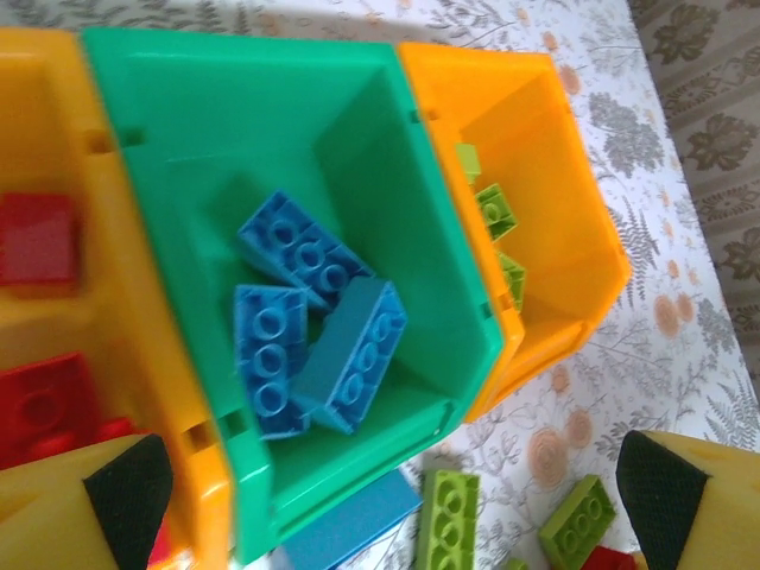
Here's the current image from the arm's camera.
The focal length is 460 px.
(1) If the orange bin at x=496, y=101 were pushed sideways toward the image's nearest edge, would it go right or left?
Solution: Right.
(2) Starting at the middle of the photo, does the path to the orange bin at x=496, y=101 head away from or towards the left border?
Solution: Away from.
